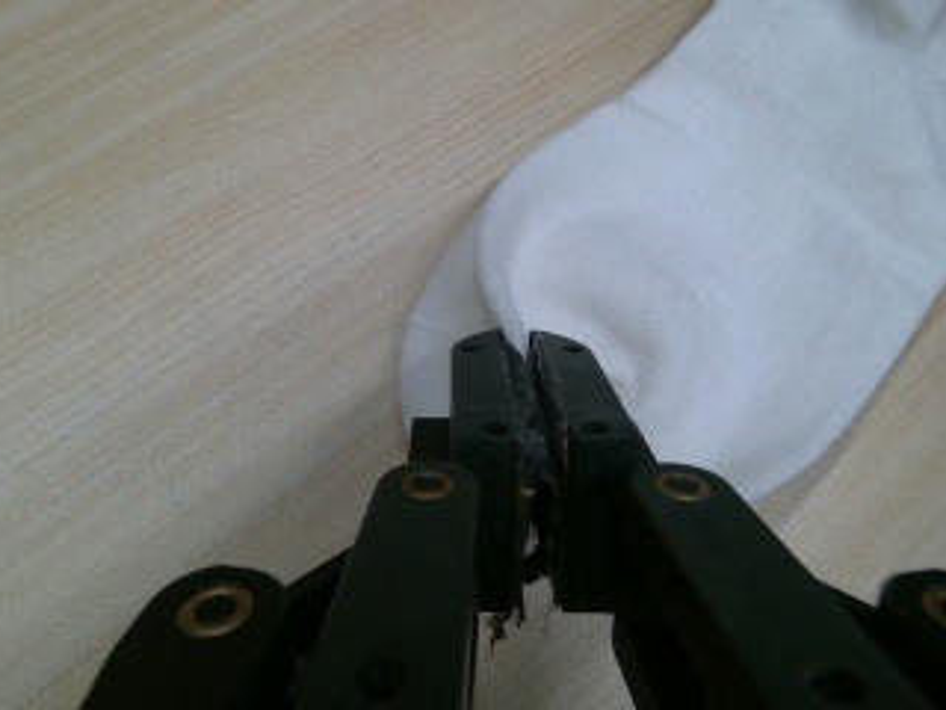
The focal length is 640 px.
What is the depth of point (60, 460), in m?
0.109
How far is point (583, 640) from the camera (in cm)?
11.2
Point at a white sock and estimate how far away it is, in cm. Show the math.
Pixel: (728, 232)
Endpoints: (592, 116), (891, 366)
Apparent size = sqrt((891 - 592)^2 + (366 - 116)^2) = 390 px
Actual size: about 8.5 cm
Depth = focal length * actual size / apparent size = 640 * 8.5 / 390 = 13.9 cm
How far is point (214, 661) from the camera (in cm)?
5.3
